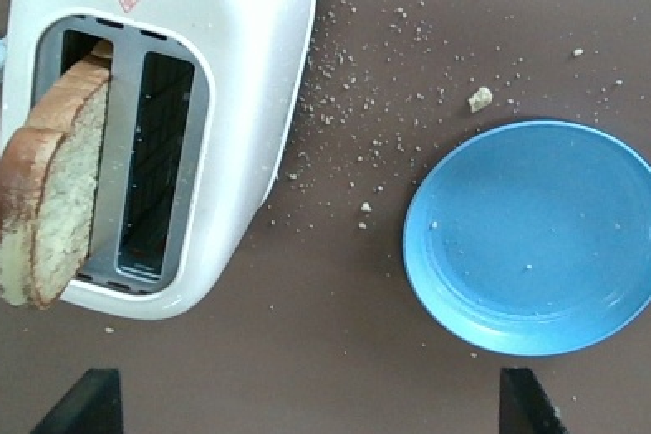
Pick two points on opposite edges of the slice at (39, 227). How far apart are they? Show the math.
True span ≈ 10.2 cm
Edges: (30, 306), (58, 82)
Apparent span = √((58 - 30)² + (306 - 82)²) = 226 px
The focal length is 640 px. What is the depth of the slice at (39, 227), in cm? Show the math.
Depth = focal length · true span / apparent span = 640 · 10.2 / 226 = 28.9 cm
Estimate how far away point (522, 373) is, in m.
0.14
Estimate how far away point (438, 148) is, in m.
0.48
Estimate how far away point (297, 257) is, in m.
0.52
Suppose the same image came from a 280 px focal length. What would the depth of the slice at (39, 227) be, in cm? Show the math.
Depth = focal length · true span / apparent span = 280 · 10.2 / 226 = 12.6 cm
